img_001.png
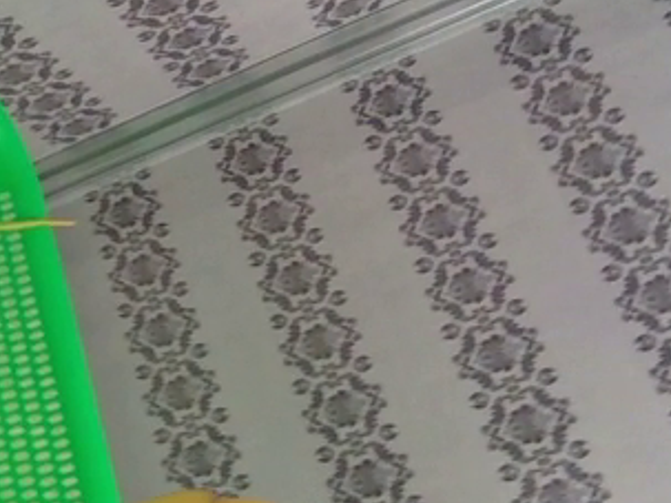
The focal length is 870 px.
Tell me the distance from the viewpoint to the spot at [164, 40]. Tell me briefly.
69.8 cm.
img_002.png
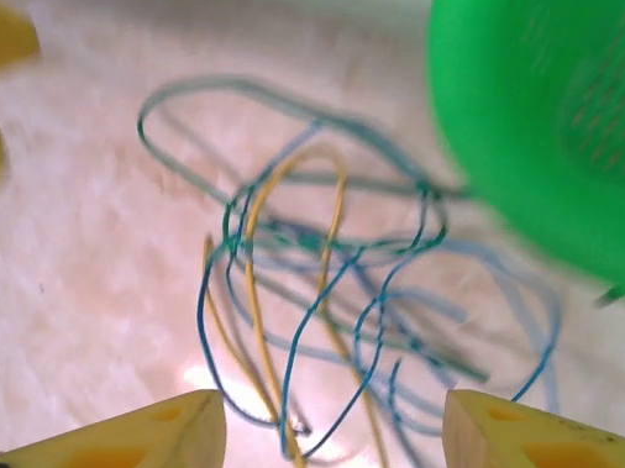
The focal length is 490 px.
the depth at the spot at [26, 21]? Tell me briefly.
About 17.5 cm.
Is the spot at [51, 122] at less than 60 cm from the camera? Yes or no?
Yes.
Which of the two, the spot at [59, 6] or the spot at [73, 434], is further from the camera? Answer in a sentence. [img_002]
The spot at [59, 6] is further away.
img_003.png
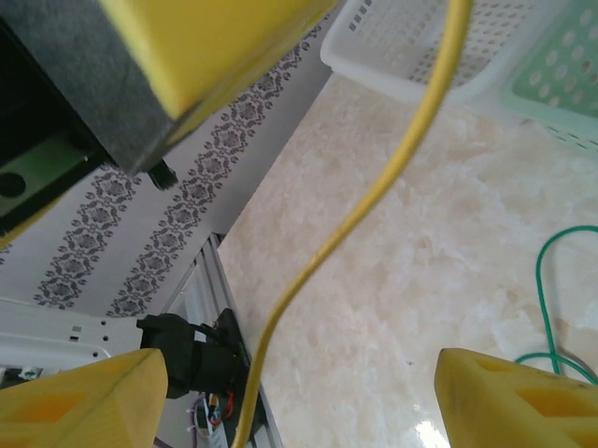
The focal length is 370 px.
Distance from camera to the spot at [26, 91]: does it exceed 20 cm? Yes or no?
No.
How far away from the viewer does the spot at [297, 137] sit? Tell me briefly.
62.2 cm, roughly.
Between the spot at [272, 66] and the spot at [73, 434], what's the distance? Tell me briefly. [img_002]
About 22.2 cm apart.
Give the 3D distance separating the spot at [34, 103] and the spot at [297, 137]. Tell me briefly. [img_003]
Roughly 55.5 cm in a straight line.
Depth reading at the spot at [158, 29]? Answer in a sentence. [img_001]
It's about 68.0 cm away.
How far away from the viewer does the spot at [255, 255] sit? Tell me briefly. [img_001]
78.6 cm.
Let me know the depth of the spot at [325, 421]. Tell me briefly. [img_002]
About 23.9 cm from the camera.
